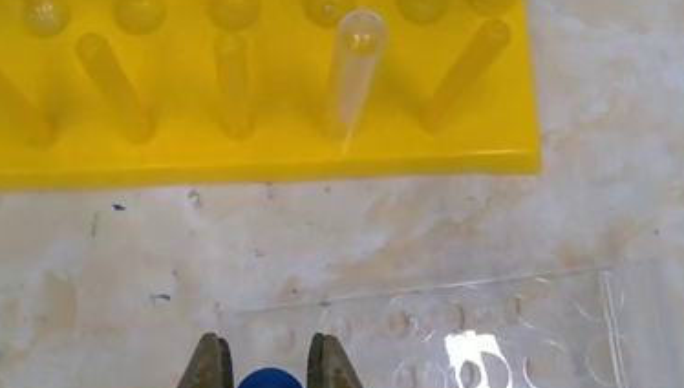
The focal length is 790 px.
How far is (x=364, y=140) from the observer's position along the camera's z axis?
262 mm

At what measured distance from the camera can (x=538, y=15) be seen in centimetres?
29.2

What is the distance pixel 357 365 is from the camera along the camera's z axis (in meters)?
0.259

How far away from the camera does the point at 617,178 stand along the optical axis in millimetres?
280

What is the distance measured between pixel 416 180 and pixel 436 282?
36 mm

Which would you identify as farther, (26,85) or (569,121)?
(569,121)

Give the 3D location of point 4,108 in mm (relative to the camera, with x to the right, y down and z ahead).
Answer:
(-98, -25, 227)

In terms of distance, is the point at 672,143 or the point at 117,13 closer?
the point at 117,13

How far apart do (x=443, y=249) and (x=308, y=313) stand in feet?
0.167

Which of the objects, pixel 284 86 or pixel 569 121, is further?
pixel 569 121

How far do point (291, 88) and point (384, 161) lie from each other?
0.128 feet

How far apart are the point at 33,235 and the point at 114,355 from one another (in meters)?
0.049

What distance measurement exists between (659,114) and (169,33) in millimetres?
173

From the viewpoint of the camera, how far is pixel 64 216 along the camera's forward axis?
10.32 inches

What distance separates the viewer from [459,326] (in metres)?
0.264

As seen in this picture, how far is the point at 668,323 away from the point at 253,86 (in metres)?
0.161

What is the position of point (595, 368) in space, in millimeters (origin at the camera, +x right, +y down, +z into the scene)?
(84, 58, 265)

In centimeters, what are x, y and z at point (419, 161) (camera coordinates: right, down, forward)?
(2.5, -1.0, 26.6)

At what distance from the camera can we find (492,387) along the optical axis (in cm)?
26.0

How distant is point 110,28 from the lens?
10.39 inches

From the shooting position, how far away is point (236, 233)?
26.5cm
